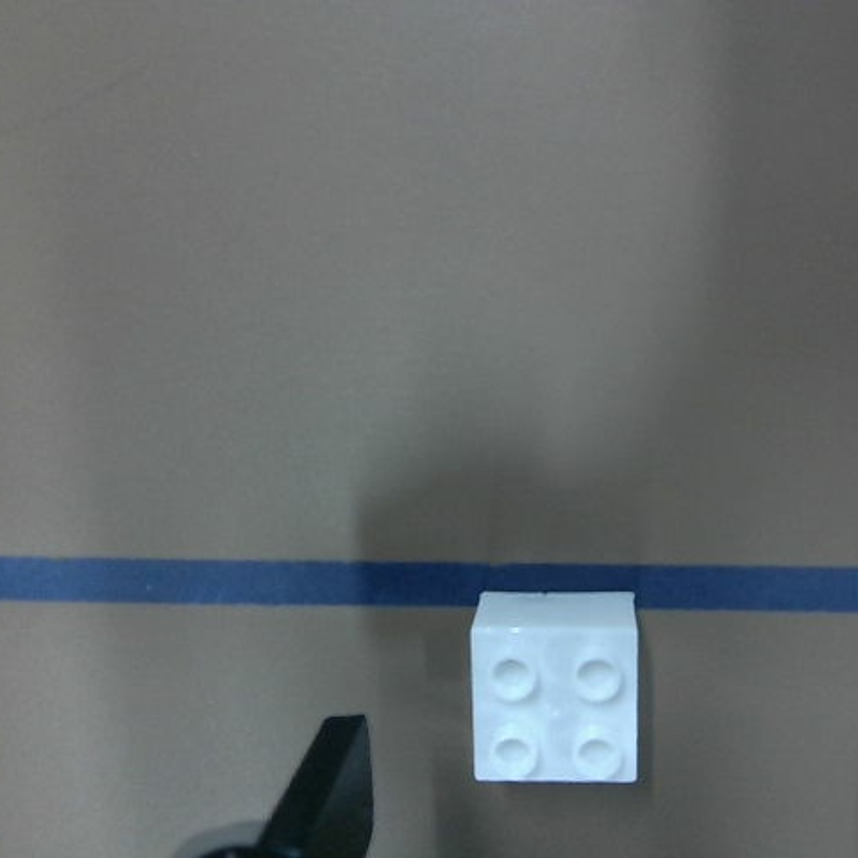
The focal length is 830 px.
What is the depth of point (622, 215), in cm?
16.3
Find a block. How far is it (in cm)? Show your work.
Location: (553, 653)
Opposite edges: (554, 594), (554, 780)
Span in the image = 780 - 594 = 186 px
Real span ≈ 3.6 cm
Distance from the camera = focal length · real span / span in the image = 830 · 3.6 / 186 = 16.1 cm
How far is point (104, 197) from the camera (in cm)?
16.6
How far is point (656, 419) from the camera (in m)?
0.170
